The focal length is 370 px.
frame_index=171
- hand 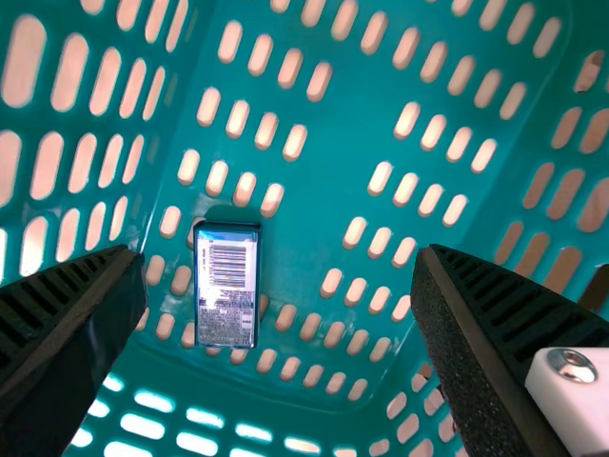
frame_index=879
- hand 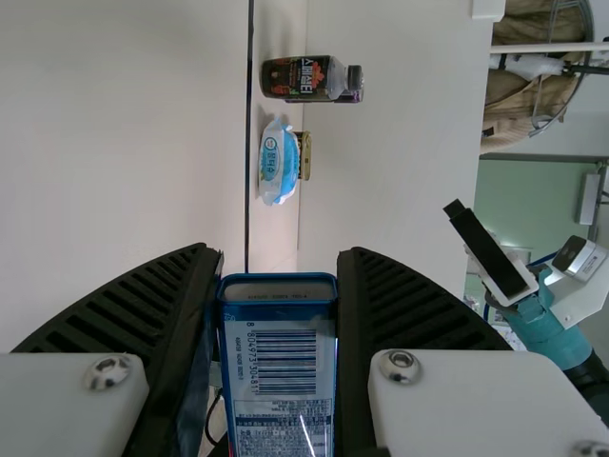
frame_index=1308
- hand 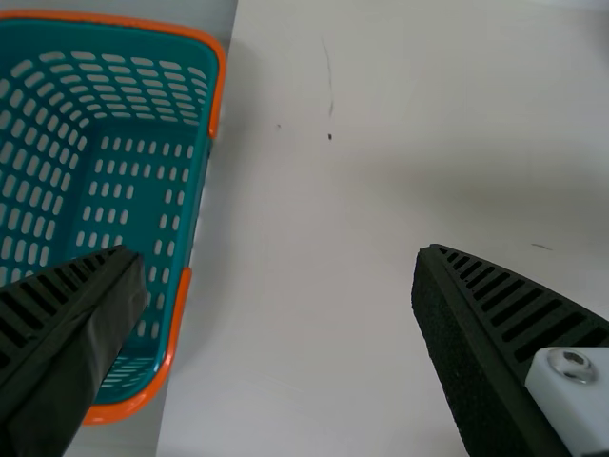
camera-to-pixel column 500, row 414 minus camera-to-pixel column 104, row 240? -17.8 inches
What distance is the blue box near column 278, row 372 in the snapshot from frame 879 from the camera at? 4.5 inches
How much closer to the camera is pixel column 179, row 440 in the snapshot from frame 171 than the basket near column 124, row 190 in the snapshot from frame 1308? 12.4 inches
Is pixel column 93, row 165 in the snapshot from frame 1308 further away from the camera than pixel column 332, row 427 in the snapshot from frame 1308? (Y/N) Y
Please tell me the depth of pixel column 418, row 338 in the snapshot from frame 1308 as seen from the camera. 14.5 inches
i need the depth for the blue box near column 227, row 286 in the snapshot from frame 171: 8.6 inches
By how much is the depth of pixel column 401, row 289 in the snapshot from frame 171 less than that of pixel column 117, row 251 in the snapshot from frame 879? 3.8 inches
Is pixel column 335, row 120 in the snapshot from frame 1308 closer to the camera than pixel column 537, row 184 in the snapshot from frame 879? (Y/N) Y
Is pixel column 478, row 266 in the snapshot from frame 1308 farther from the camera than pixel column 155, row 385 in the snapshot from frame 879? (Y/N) Y
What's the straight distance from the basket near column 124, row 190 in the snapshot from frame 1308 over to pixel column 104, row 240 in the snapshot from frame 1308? 3.0 inches
